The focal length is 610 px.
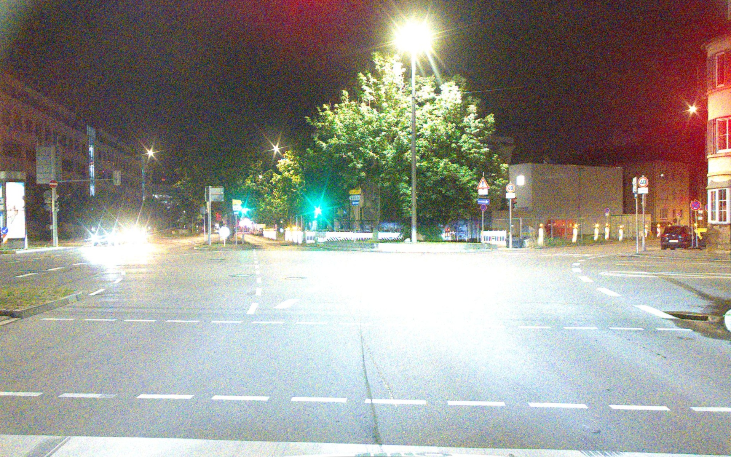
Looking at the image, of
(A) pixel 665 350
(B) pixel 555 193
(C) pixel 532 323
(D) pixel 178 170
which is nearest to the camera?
(A) pixel 665 350

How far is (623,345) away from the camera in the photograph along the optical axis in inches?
317

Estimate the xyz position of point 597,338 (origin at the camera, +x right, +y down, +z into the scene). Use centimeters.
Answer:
(309, 149, 842)

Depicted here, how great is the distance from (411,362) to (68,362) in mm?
3863

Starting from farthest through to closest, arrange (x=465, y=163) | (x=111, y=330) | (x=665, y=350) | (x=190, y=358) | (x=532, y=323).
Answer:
1. (x=465, y=163)
2. (x=532, y=323)
3. (x=111, y=330)
4. (x=665, y=350)
5. (x=190, y=358)

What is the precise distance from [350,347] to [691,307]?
7.19 meters

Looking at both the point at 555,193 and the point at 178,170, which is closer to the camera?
the point at 178,170

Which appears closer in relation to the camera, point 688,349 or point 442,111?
point 688,349

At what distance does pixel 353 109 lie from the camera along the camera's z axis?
41.8 meters

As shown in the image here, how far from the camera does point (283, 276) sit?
1842 cm

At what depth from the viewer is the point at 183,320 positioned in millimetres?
9973

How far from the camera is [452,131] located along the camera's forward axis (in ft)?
143

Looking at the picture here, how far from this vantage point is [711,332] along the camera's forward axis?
905cm

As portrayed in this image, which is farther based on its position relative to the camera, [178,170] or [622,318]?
[178,170]

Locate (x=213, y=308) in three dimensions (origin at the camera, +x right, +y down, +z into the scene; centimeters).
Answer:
(-294, 148, 1141)

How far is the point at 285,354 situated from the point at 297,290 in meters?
7.46

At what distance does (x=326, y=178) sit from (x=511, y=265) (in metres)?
37.5

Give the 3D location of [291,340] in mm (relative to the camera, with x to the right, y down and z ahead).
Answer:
(-1065, 1478, 8227)

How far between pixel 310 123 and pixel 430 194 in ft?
31.5

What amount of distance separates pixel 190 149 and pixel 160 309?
48.5 m

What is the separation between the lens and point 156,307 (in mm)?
11624

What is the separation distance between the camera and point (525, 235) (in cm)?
5084

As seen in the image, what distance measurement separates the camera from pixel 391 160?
3804cm
